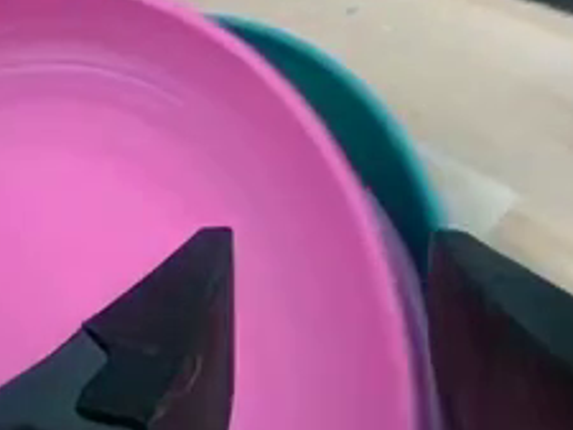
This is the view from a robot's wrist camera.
camera range to the spot at pixel <530, 90> (cm) ... 22.3
camera range to the spot at pixel <571, 85> (cm) ... 21.8
depth to the spot at pixel <87, 217> (cm) ... 21.3
the spot at pixel <128, 326> camera range (cm) ... 7.7
the spot at pixel <120, 113> to the spot at pixel <530, 90> dist (cm) ... 10.9
the spot at pixel <548, 131> z distance from camera (cm) ... 21.4
the spot at pixel <548, 131> → the spot at pixel <571, 85> length (cm) ... 1.5
